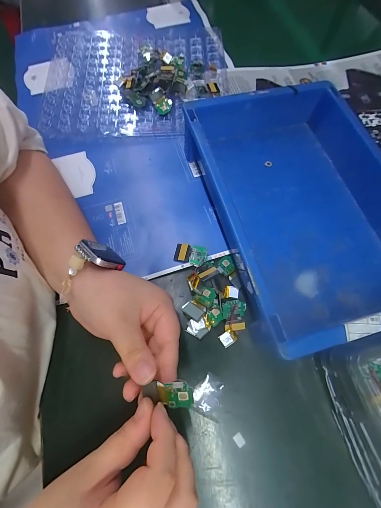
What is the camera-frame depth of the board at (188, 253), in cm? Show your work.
Edge pixels: (175, 252), (206, 258)
Real size across the view ≈ 3.8 cm
Size in the image = sqrt((206 - 175)^2 + (258 - 252)^2) = 32 px
Focal length ≈ 250 px
Distance = focal length * real size / size in the image = 250 * 3.8 / 32 = 29.7 cm
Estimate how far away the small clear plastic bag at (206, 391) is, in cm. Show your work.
Edge pixels: (208, 373), (208, 414)
Real size across the view ≈ 4.0 cm
Size in the image = 414 - 373 = 41 px
Distance = focal length * real size / size in the image = 250 * 4.0 / 41 = 24.4 cm
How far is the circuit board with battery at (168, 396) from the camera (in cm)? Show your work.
Edge pixels: (143, 395), (193, 394)
Real size across the view ≈ 3.6 cm
Size in the image = sqrt((193 - 143)^2 + (395 - 394)^2) = 50 px
Distance = focal length * real size / size in the image = 250 * 3.6 / 50 = 18.0 cm
